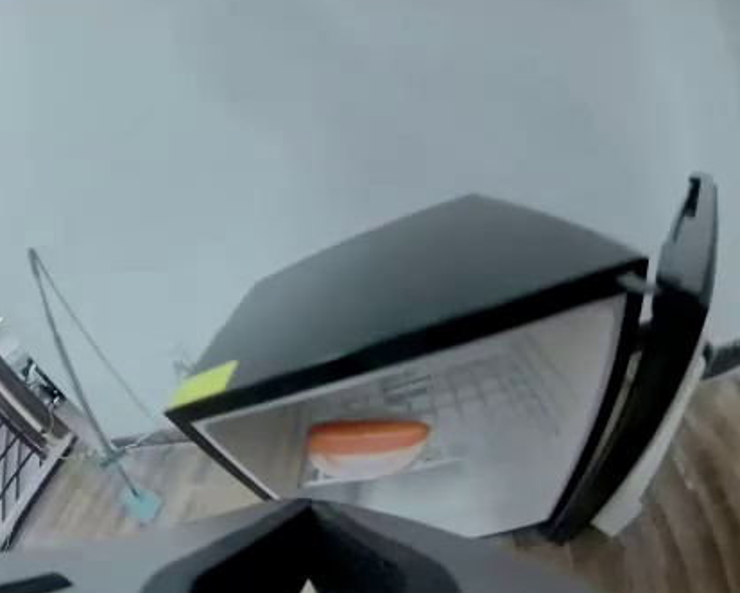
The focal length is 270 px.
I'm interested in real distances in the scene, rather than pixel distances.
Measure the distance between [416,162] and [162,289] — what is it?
617 mm

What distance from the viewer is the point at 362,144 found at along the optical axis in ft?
1.433

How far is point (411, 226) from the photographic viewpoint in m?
0.401

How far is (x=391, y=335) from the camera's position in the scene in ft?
0.563

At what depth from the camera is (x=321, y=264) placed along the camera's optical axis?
0.407 meters

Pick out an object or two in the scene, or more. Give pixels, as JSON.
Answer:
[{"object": "wire shelf", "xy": [500, 389]}]

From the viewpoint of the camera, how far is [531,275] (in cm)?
17.9

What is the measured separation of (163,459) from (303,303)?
108.0 centimetres

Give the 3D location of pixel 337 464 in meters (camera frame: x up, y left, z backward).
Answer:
(-0.205, 0.034, -0.288)

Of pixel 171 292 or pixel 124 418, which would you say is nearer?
pixel 171 292

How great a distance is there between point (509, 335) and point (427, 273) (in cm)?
8.9

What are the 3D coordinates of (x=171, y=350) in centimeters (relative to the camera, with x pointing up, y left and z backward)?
(-13.1, 55.8, -62.3)

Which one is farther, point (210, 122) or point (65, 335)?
point (65, 335)

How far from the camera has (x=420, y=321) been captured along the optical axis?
0.174 meters

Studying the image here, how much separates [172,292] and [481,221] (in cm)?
64.7

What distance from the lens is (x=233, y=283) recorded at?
54.5 cm

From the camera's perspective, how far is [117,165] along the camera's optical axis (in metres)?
0.426

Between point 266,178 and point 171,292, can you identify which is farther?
point 171,292
